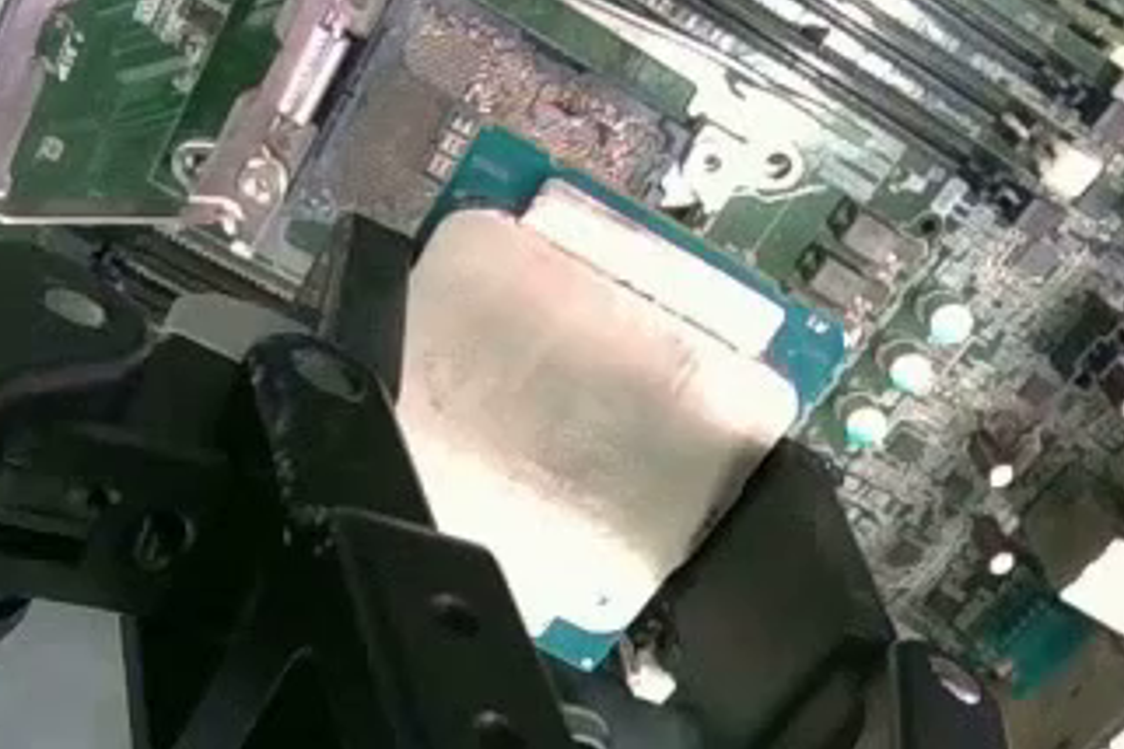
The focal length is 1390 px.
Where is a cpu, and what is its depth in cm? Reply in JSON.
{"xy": [590, 411], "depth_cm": 14.8}
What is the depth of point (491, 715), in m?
0.082
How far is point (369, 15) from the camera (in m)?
0.246
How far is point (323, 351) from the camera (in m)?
0.119
